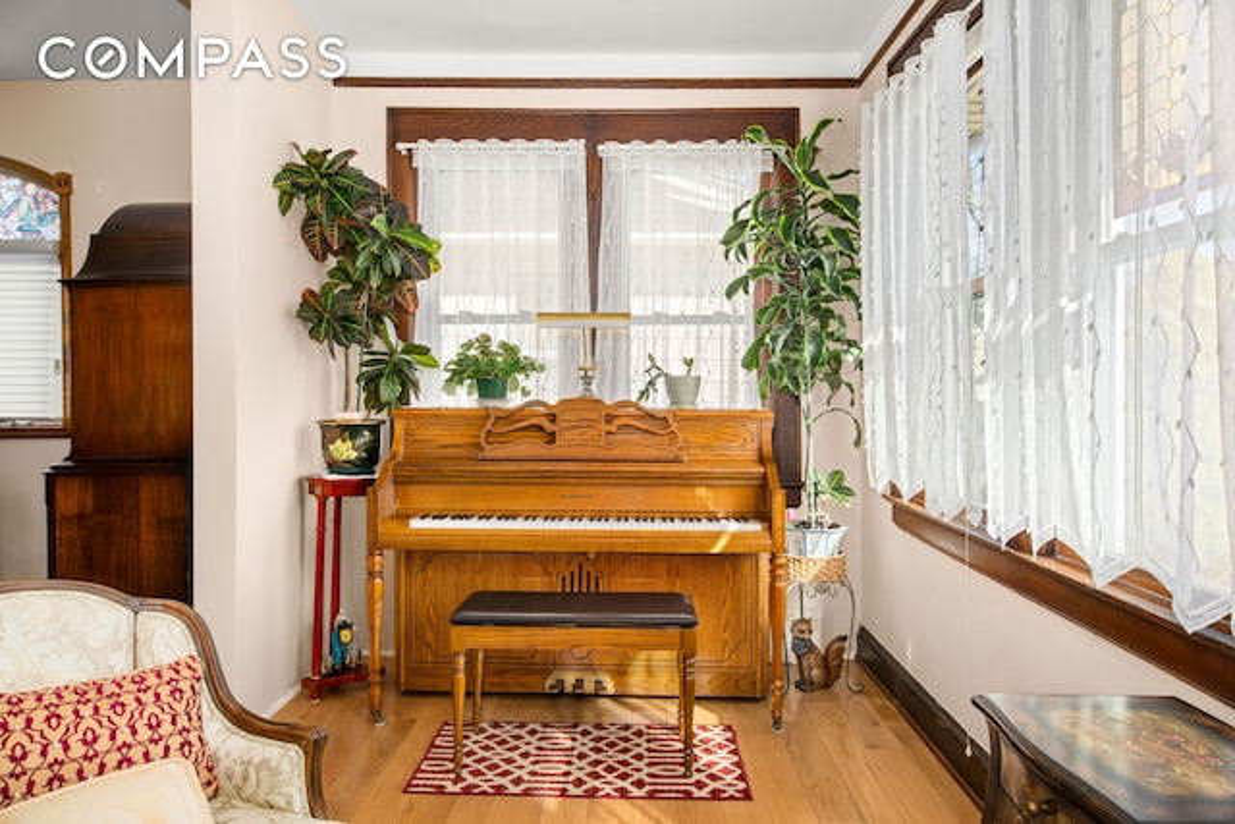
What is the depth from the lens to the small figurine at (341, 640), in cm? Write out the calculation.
Edges: (340, 611), (340, 669)
Actual size across the line of sight ≈ 25.2 cm
Size in pixels = 669 − 611 = 58 px
Focal length ≈ 870 px
Distance = focal length × actual size ÷ size in pixels = 870 × 25.2 ÷ 58 = 378.0 cm
